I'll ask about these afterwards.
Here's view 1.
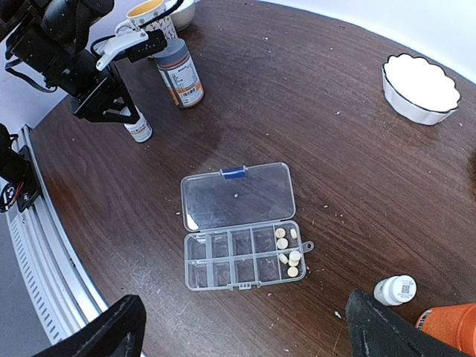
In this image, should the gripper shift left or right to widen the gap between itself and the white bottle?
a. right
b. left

b

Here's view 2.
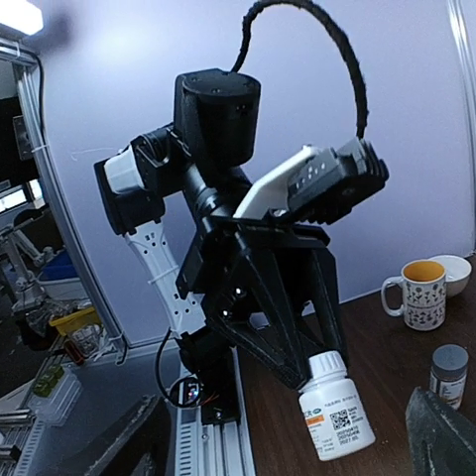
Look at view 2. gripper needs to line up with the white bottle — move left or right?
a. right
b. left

a

